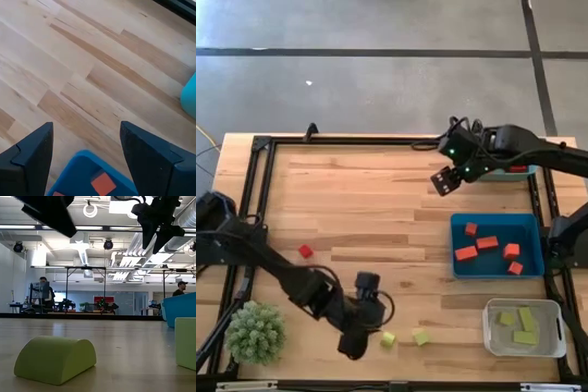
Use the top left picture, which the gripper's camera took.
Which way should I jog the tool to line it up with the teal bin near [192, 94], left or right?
Right.

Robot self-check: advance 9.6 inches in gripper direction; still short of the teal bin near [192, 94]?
No.

